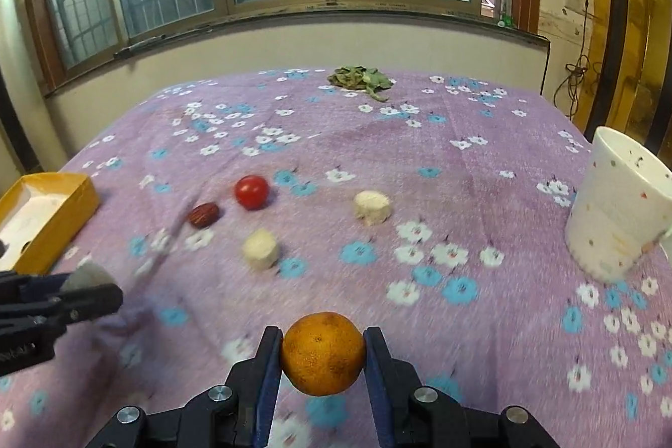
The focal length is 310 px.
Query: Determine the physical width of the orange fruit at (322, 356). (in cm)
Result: 2.9 centimetres
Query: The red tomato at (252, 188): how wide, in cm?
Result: 2.9 centimetres
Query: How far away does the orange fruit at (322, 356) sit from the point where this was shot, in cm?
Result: 9.6 centimetres
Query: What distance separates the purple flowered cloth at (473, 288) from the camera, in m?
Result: 0.192 metres
